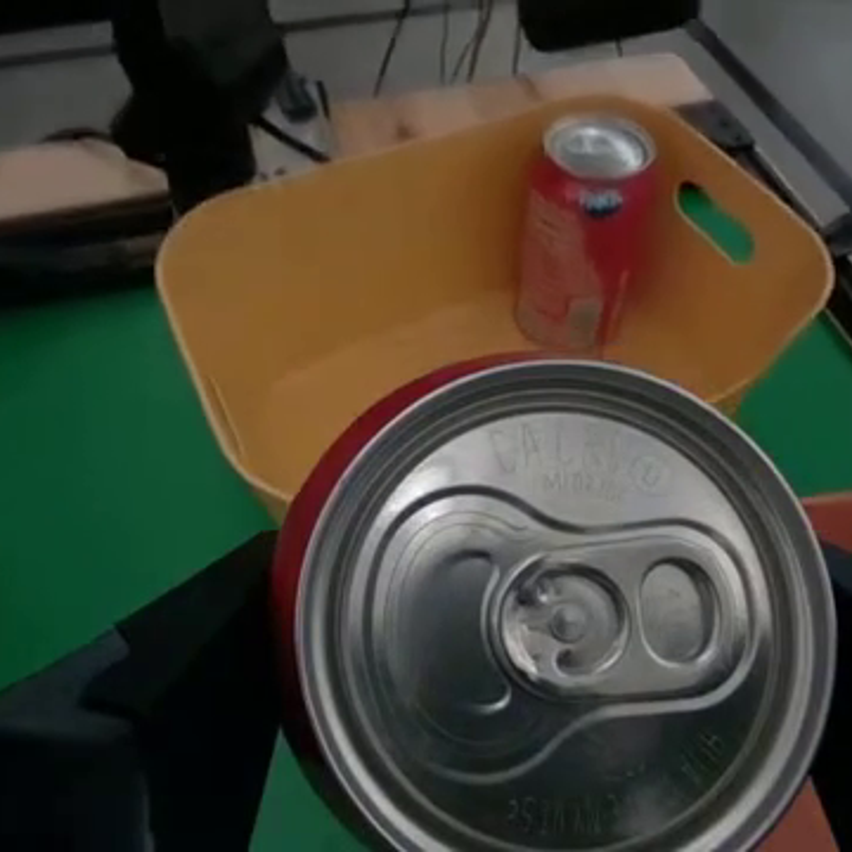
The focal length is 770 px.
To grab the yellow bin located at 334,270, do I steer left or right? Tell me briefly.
To line up with the yellow bin located at 334,270, the gripper must shift left.

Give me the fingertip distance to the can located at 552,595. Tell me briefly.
The gap between the jaw tips and the can located at 552,595 is about 0.028 m.

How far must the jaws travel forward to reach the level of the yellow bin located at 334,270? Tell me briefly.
The axial distance from the jaws to the yellow bin located at 334,270 is 0.338 m.

